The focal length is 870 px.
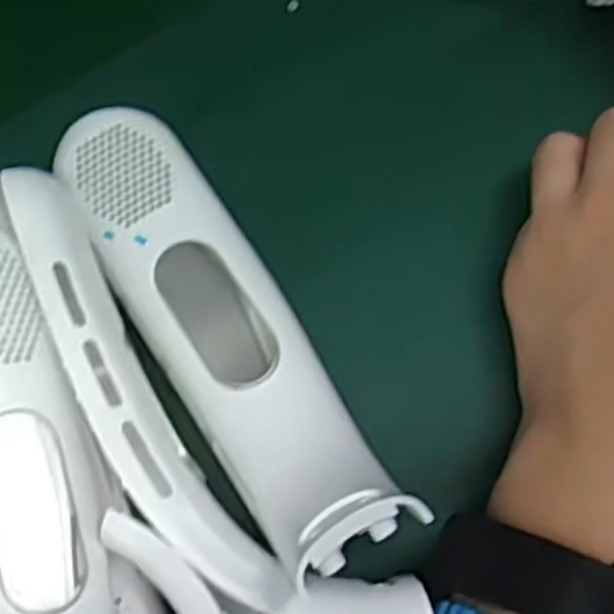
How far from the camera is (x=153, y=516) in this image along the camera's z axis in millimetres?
256

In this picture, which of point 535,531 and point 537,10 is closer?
point 535,531

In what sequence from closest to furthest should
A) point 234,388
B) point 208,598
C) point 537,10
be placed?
point 208,598 < point 234,388 < point 537,10

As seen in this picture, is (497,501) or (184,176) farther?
(184,176)

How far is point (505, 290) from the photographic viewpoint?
0.998 ft

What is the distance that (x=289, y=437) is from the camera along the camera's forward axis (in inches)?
11.19

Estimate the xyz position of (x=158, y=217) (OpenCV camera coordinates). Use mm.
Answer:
(-54, -32, 312)

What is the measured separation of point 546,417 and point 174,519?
11.7 cm

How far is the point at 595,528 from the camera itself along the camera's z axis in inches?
9.72

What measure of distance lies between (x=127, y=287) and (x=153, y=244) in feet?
0.060

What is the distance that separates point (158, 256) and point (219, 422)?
64mm

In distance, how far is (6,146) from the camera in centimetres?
33.0

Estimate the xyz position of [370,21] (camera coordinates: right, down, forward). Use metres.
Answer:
(0.026, -0.117, 0.357)

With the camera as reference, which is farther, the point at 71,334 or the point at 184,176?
the point at 184,176

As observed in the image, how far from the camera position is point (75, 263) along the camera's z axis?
0.284 m

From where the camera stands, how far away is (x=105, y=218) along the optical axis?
31.4 cm

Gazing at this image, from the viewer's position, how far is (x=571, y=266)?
0.278m

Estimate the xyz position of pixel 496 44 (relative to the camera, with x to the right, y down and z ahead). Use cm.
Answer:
(7.5, -10.4, 34.6)

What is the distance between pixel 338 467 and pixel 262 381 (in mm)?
38

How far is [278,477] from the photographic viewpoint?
27.8cm

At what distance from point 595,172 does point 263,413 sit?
135mm

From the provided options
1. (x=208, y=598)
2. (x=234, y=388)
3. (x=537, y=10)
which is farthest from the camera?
(x=537, y=10)

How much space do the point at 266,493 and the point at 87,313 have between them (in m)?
0.080
